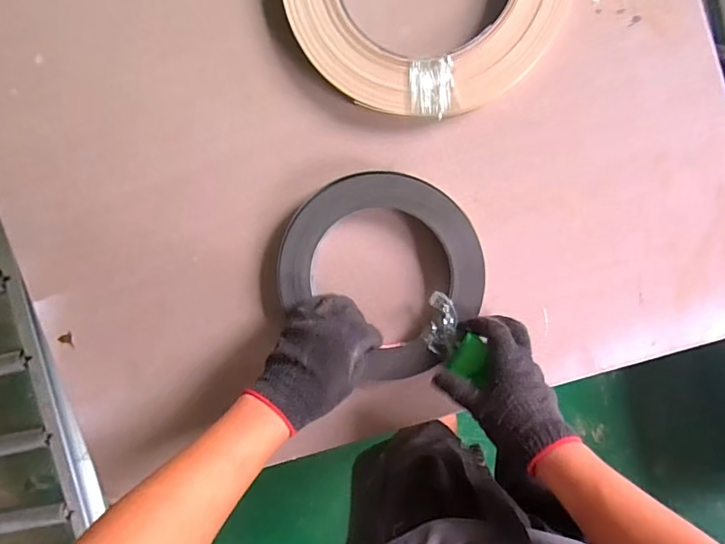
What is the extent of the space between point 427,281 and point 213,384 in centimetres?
31.0

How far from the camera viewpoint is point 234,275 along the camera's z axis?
61.5 cm

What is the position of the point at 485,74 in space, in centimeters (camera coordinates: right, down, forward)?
(13.6, -21.8, 51.2)

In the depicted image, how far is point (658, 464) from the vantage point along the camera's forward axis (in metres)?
1.239

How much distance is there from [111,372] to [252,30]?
1.556 feet

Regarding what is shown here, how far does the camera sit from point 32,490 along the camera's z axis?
1529 mm

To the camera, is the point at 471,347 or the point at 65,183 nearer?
the point at 471,347

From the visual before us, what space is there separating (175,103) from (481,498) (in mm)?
595

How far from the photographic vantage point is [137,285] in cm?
64.3

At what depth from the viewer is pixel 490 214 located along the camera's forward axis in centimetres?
54.3

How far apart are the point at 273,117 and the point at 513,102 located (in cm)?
28.4

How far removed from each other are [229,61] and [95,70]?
7.28 inches

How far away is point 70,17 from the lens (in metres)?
0.627

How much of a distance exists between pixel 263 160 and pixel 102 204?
0.740ft

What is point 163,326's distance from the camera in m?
0.641

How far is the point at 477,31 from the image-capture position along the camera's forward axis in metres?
0.526

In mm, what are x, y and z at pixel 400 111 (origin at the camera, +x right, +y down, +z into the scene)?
(44, -182, 532)

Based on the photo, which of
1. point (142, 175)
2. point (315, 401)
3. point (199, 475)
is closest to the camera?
point (199, 475)

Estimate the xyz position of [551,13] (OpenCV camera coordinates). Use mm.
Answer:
(204, -279, 497)

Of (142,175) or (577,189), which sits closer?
(577,189)

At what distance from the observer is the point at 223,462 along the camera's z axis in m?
0.411

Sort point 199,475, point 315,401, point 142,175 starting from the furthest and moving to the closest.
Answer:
point 142,175
point 315,401
point 199,475
